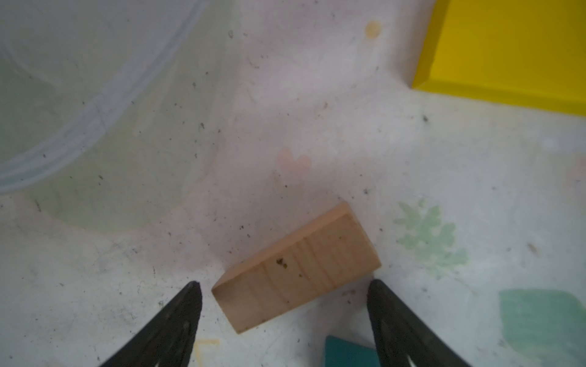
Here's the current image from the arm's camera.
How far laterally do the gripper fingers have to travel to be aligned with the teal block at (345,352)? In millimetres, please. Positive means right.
+29
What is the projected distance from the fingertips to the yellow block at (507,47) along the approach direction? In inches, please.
0.4
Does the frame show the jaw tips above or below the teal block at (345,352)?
Above
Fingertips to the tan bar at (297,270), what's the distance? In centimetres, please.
1.6
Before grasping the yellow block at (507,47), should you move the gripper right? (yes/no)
Yes
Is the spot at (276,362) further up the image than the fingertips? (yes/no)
No
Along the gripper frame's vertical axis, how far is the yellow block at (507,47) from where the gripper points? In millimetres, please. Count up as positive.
+92
